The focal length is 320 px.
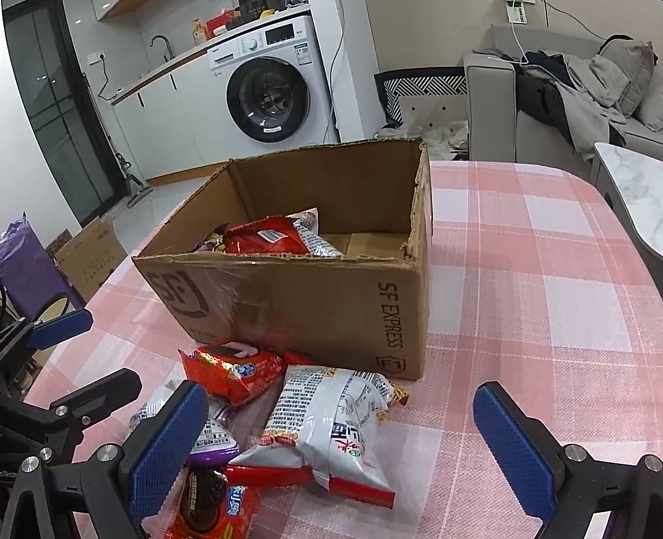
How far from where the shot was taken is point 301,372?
0.584 ft

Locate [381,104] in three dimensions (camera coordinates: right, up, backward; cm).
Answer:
(29.7, 101.1, -177.4)

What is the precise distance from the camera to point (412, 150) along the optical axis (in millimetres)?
245

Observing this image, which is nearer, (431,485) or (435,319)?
(431,485)

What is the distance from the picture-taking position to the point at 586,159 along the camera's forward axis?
0.88m

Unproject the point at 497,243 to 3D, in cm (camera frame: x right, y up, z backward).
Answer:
(15.5, 2.7, -27.7)

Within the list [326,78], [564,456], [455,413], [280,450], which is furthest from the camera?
[326,78]

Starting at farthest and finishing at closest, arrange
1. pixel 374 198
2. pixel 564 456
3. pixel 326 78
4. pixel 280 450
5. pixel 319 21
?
pixel 326 78 → pixel 319 21 → pixel 374 198 → pixel 280 450 → pixel 564 456

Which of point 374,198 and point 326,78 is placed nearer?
point 374,198

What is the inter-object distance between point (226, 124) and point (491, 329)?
1927 mm

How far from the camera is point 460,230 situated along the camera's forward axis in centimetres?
30.1

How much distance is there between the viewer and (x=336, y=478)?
0.13m

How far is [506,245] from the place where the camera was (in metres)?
0.27

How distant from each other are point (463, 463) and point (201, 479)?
0.14 m

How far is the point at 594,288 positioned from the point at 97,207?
8.947 feet

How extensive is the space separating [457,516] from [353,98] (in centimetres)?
160.5

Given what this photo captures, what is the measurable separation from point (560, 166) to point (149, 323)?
4.566 ft

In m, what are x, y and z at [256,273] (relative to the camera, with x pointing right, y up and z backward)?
(-0.039, -0.002, -0.167)

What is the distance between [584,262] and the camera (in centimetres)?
23.3

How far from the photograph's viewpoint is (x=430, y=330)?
22.0cm

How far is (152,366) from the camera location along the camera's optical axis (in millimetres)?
261

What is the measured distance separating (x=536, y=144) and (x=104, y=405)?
4.545 ft

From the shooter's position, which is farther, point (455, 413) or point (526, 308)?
point (526, 308)
